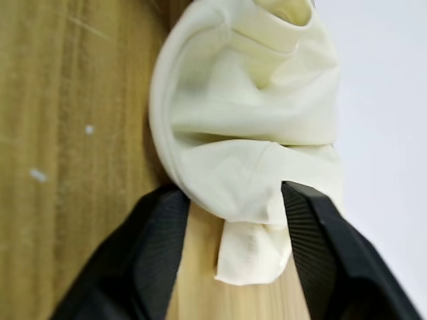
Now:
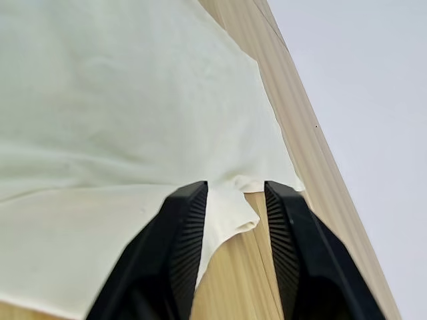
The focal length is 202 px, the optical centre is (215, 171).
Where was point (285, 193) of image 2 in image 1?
on the gripper
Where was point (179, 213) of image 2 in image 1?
on the gripper
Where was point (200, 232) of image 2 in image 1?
on the gripper
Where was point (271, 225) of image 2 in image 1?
on the gripper
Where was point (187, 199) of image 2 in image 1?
on the gripper
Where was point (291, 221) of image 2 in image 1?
on the gripper
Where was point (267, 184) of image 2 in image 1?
on the gripper
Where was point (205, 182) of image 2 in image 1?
on the gripper
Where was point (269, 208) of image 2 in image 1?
on the gripper
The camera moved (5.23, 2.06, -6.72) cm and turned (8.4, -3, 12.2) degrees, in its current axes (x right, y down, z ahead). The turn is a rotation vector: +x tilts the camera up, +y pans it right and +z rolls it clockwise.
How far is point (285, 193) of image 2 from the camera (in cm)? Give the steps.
Match in image 1: it moves with the camera, so can't triangulate
Depth ~ 7.6 cm
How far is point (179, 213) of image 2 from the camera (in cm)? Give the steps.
Match in image 1: it moves with the camera, so can't triangulate
Depth ~ 6.5 cm
